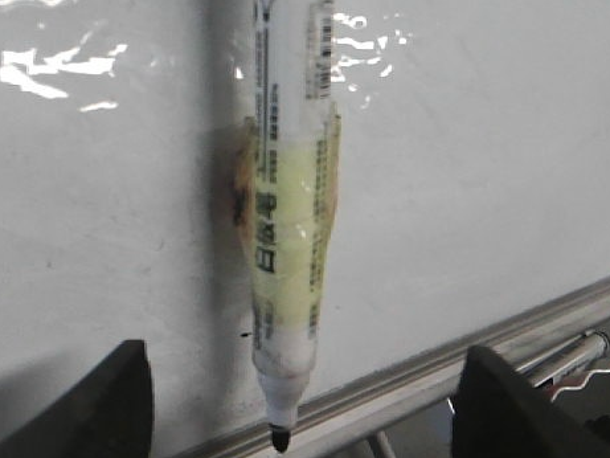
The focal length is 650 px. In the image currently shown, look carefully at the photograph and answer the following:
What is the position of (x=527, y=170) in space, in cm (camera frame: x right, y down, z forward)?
(7.5, -2.0, 22.0)

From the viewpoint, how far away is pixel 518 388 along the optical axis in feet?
0.32

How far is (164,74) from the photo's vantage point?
133 millimetres

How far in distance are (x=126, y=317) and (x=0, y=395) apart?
28mm

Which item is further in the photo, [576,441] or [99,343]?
[99,343]

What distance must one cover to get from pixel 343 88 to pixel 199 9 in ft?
0.14

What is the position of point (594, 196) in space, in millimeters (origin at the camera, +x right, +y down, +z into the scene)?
(113, -13, 254)

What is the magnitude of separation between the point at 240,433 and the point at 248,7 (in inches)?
4.33

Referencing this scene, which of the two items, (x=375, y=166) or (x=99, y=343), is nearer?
(x=99, y=343)

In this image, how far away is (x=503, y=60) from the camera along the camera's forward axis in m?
0.19

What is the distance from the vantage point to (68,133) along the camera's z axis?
0.12 metres

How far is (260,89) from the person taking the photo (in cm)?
12.3

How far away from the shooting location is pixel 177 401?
162 millimetres

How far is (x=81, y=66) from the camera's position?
4.84 inches

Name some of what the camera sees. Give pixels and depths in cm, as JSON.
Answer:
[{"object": "marker", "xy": [290, 178], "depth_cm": 12.8}]

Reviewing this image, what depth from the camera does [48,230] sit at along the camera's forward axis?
0.425 feet

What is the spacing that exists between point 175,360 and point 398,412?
3.43 inches

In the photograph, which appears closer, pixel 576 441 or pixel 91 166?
pixel 576 441
